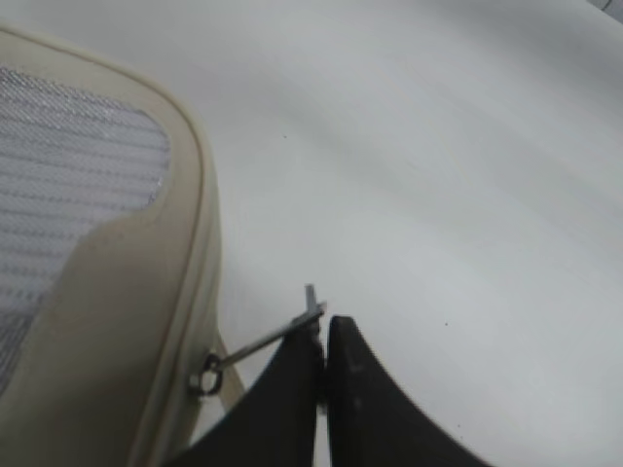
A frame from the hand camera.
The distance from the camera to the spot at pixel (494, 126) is 38.4 cm.
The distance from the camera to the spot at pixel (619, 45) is 48.2 cm.
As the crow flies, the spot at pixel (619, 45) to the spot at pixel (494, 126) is 21.4 cm.
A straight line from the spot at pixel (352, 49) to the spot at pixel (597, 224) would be 23.0 cm long.
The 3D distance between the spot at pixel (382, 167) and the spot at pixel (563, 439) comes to 19.6 cm.
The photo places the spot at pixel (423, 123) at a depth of 36.9 cm.
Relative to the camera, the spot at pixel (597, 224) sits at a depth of 35.5 cm.
